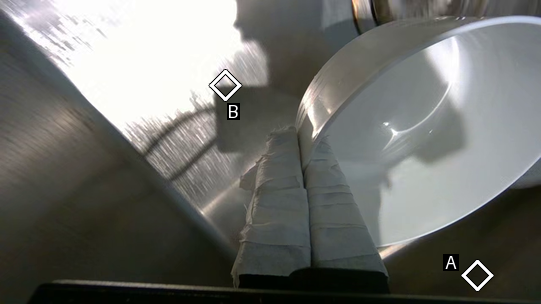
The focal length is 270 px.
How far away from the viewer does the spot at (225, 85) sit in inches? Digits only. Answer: 9.0
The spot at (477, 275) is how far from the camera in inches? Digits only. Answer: 10.5
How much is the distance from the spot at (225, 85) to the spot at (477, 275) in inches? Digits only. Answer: 12.0
